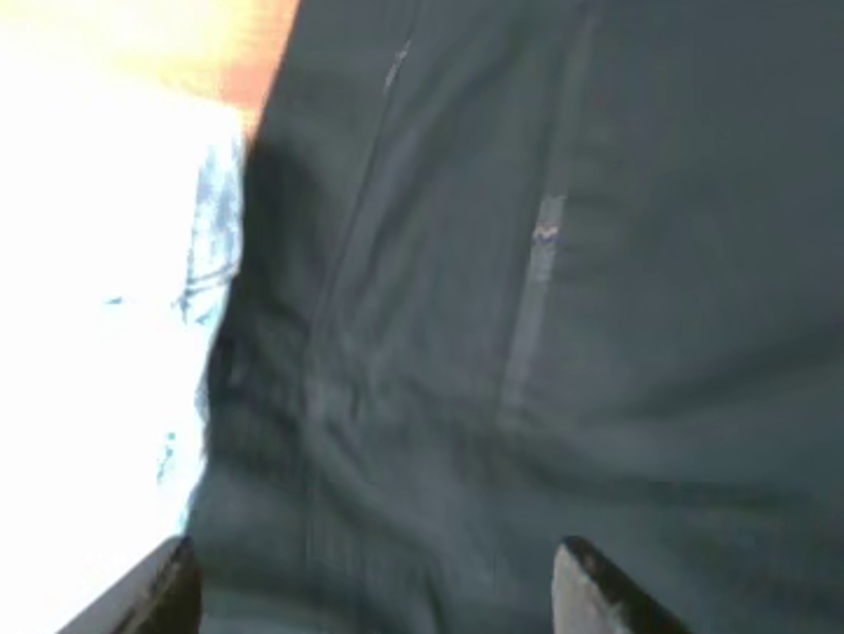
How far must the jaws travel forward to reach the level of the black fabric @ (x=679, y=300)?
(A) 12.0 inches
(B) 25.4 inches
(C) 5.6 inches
C
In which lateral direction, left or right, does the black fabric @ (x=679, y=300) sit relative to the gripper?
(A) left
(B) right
B
